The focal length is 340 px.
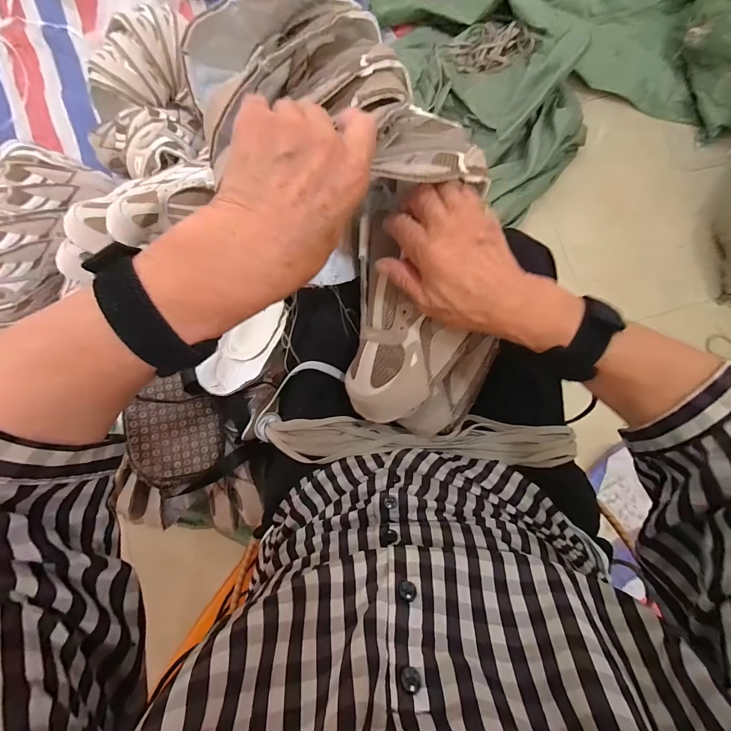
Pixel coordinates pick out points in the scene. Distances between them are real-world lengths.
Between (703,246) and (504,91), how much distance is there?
0.644 m

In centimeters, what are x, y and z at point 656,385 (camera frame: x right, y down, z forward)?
(19.1, 1.3, 22.2)

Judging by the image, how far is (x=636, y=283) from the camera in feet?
3.282

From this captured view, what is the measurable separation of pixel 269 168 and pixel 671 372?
27.2cm

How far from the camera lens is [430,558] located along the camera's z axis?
23.4cm

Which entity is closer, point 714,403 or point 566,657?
point 566,657

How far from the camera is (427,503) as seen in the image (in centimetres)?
30.5

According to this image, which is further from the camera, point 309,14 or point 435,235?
point 309,14

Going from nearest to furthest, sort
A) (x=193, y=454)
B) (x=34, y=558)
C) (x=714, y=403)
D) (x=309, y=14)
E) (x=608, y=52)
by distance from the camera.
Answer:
(x=34, y=558) → (x=714, y=403) → (x=309, y=14) → (x=193, y=454) → (x=608, y=52)

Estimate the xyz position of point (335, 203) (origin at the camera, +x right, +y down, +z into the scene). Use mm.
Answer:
(-17, -89, 187)

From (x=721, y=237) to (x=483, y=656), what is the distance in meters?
1.126

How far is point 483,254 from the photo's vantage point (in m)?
0.257

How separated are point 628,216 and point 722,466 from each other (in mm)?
1117

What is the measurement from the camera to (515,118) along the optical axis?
82.3 cm

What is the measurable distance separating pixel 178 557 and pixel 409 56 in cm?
148.1

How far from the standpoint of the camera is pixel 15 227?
2.014ft

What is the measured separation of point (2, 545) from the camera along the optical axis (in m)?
0.158

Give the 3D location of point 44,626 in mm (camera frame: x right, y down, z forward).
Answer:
(-154, 125, 162)

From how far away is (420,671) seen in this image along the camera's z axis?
0.621ft

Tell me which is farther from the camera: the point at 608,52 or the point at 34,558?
the point at 608,52

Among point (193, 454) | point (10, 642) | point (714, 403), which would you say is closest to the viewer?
point (10, 642)

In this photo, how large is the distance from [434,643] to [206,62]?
51.3 cm

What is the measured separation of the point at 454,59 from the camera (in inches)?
36.80
